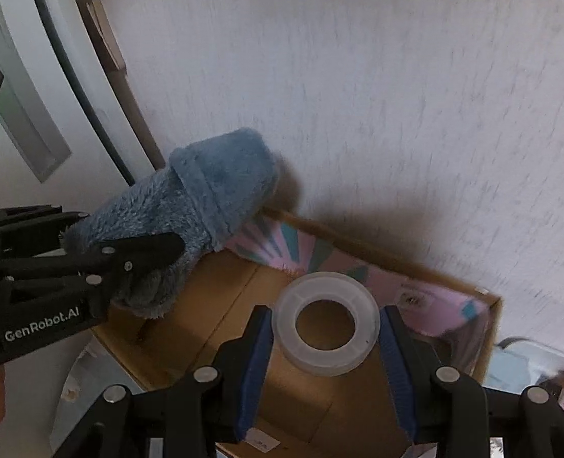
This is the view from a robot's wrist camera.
Measured from the camera, the surface at 253,204 is 234 mm away.
Comparing the surface at 188,343 with the surface at 303,36, the object at greater depth is the surface at 188,343.
The extra depth of the surface at 324,116 over the surface at 95,277 is 25 mm.
In the depth comparison of the surface at 174,164 and the surface at 387,140, the closer one is the surface at 387,140.
